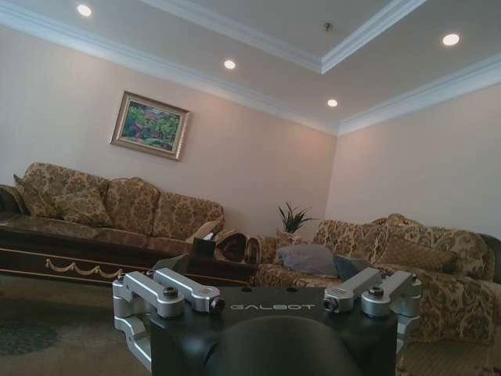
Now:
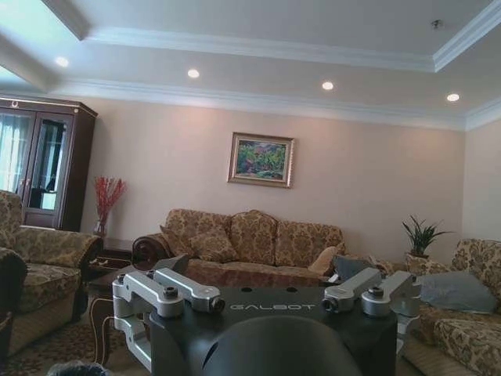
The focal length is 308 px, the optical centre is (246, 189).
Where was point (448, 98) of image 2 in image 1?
[328, 102]
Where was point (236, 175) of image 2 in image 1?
[121, 137]
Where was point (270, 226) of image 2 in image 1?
[152, 195]
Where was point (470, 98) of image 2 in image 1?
[345, 106]
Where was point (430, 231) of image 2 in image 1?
[299, 217]
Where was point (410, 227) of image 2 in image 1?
[284, 212]
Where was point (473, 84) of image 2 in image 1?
[348, 93]
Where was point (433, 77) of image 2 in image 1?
[319, 78]
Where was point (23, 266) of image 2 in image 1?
out of view
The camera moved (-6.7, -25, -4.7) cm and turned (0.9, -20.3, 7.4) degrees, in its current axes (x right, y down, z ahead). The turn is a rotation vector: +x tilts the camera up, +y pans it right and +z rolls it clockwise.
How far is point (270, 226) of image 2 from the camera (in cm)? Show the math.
In image 1: (152, 195)
Lens distortion: small
Without the rotation = (152, 195) rotated by (-0.9, 20.3, -7.4) degrees = (265, 204)
Parallax in y = 204 − 226 = -22 px
Pixels from centre = 204 − 189 = 15 px
Depth = (focal length × move down − pixels from centre × move ahead) / parallax = (308 × (-25) − 15 × (-4.7)) / (-22) = (-7700 − (-70.5)) / (-22) = -7629.5 / (-22) = 346.8 cm
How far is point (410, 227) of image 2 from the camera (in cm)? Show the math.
In image 1: (284, 212)
Lens distortion: small
Without the rotation = (284, 212) rotated by (-0.9, 20.3, -7.4) degrees = (409, 207)
Parallax in y = 207 − 227 = -20 px
Pixels from centre = 207 − 189 = 18 px
Depth = (focal length × move down − pixels from centre × move ahead) / parallax = (308 × (-25) − 18 × (-4.7)) / (-20) = (-7700 − (-84.6)) / (-20) = -7615.4 / (-20) = 380.8 cm
